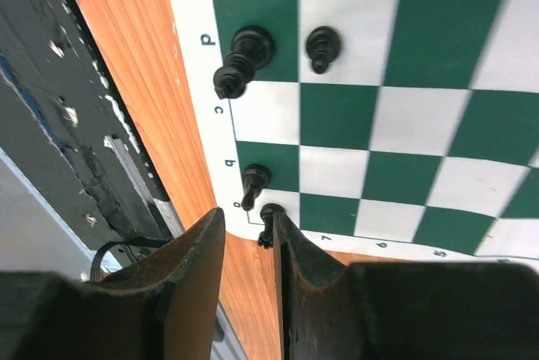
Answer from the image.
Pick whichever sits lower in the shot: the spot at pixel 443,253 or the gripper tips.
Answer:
the spot at pixel 443,253
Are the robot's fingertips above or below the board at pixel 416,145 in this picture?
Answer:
below
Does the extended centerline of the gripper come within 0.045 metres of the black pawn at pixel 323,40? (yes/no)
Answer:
no
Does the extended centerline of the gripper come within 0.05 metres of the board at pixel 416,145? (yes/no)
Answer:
no
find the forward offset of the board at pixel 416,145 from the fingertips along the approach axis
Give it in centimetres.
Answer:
3.4
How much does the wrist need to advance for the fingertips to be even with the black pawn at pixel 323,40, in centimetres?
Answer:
4.4
